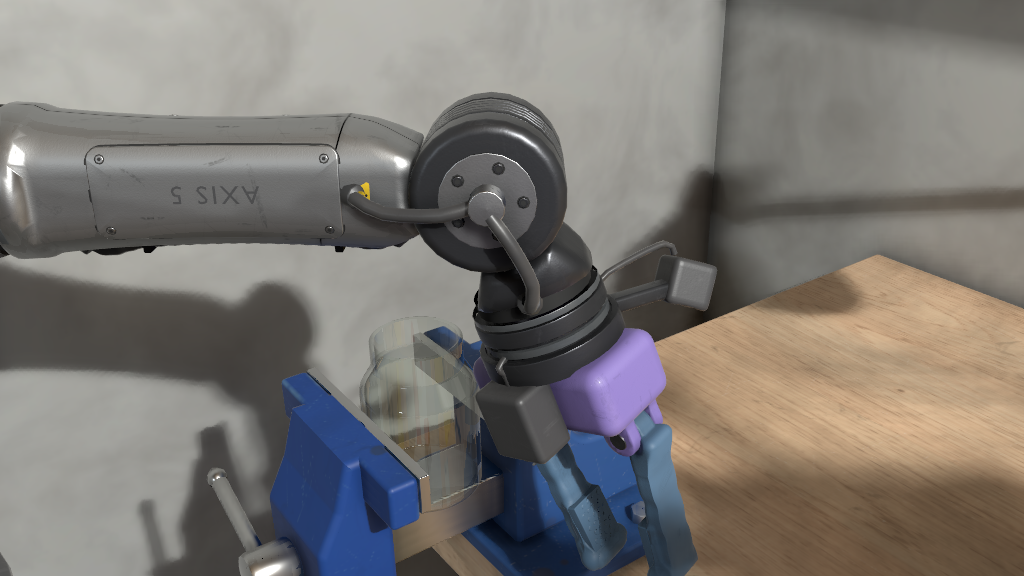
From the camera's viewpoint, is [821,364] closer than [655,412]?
No

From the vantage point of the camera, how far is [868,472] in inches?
28.45

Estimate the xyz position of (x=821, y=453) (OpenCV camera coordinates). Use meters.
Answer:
(0.236, 0.126, 0.745)

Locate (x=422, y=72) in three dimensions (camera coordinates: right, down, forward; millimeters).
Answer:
(-87, -210, 955)

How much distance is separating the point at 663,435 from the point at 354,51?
580 mm

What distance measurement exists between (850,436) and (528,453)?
1.347 ft

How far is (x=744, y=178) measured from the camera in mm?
1213

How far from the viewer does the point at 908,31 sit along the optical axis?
3.210ft

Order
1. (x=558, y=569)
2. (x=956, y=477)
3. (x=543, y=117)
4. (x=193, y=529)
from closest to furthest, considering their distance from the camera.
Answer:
1. (x=543, y=117)
2. (x=558, y=569)
3. (x=956, y=477)
4. (x=193, y=529)

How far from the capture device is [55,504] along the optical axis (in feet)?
2.917

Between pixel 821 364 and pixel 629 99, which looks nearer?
pixel 821 364

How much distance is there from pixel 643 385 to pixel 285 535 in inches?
10.43

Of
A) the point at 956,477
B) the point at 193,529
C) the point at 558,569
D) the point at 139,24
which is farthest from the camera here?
the point at 193,529

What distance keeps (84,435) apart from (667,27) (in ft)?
2.459

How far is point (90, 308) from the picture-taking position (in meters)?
0.845

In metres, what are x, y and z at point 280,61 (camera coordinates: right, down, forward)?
(-0.205, -0.201, 0.868)

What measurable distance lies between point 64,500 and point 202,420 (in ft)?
0.453

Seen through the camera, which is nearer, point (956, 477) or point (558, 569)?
point (558, 569)

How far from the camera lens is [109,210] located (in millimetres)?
421

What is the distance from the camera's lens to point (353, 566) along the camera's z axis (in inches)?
22.05

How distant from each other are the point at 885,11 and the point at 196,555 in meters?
0.893

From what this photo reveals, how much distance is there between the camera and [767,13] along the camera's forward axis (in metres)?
1.116

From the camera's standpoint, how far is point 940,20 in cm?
94.8
